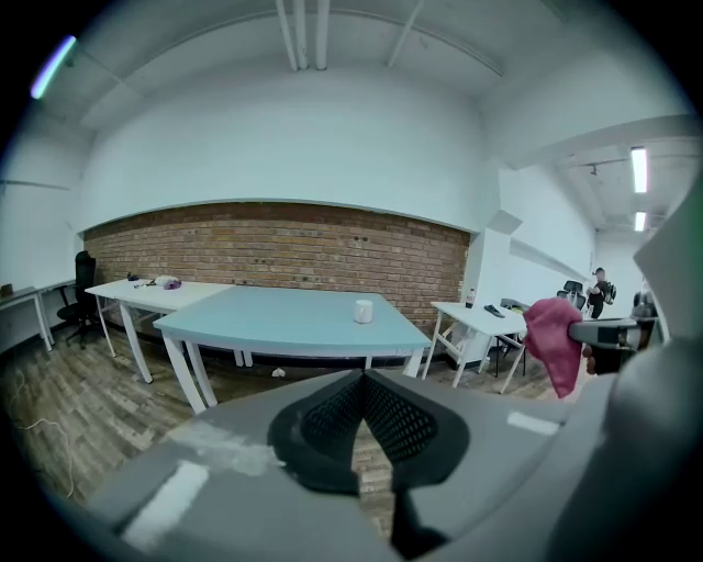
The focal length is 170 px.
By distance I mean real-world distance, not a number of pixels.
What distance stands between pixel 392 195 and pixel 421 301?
92.6 centimetres

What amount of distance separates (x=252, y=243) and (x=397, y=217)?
1.171 m

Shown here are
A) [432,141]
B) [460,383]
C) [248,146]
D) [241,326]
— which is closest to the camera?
[241,326]

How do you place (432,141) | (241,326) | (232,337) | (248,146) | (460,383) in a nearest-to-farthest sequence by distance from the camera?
(232,337)
(241,326)
(248,146)
(432,141)
(460,383)

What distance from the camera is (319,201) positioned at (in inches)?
41.67

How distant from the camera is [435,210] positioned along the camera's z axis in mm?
1164

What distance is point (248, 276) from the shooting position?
1.192 metres

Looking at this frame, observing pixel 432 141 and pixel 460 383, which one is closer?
pixel 432 141

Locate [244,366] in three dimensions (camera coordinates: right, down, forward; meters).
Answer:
(-1.006, 0.727, 1.253)

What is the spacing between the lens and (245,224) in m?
1.114

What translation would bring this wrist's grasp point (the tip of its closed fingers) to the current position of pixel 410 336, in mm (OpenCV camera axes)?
(216, 153, 534)

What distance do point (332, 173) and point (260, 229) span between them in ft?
2.225

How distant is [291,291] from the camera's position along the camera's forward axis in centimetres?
118.4

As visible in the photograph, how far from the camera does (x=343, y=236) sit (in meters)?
1.242

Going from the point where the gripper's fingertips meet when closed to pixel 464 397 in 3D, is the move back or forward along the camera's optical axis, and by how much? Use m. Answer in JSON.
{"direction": "back", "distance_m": 0.048}

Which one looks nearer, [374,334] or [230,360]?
[374,334]

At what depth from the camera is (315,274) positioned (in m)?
1.268

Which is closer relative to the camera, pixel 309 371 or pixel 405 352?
pixel 405 352

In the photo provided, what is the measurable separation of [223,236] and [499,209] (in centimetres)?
223.3

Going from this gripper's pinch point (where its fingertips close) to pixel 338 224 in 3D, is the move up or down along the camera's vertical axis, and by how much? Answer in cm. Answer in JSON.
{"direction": "up", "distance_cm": 52.6}

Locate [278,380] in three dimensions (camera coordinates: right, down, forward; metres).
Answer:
(-0.637, 0.782, 1.192)

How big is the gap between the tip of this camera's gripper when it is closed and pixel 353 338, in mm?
509

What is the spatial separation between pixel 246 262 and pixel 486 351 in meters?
2.324

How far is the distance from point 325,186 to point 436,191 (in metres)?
0.857

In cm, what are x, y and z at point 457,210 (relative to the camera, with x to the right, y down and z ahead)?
(85.1, -63.5, 118.5)

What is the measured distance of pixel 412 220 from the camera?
50.59 inches

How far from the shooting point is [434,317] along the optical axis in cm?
150.0
